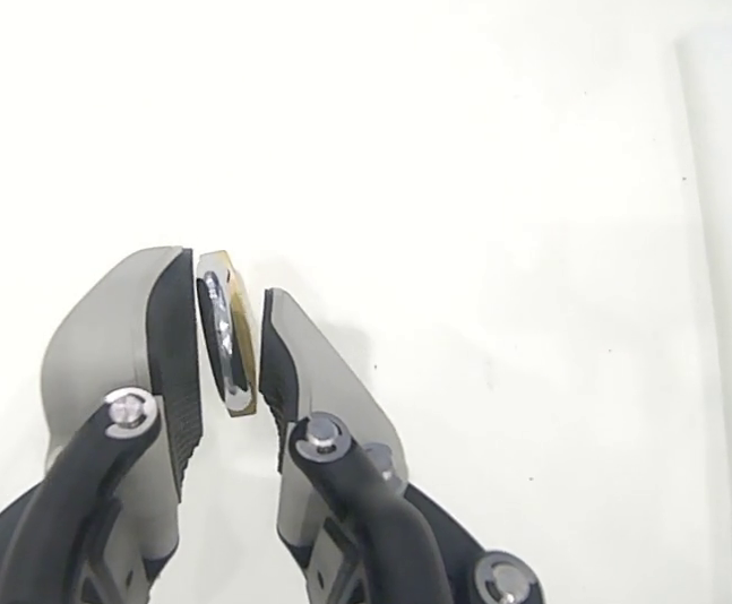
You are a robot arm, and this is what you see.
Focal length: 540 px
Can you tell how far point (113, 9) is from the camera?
17.1 cm
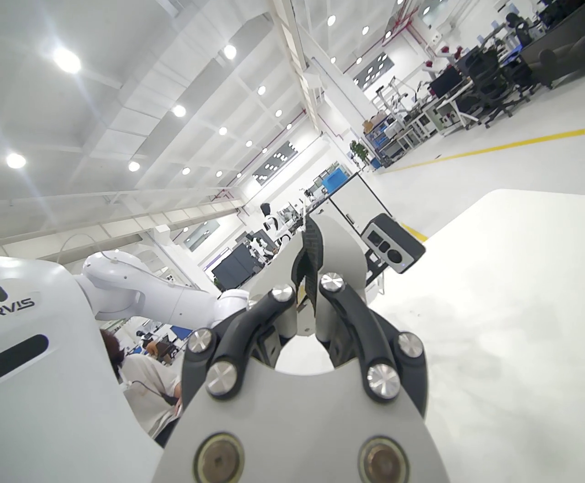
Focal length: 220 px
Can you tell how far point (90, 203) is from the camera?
375.1 cm
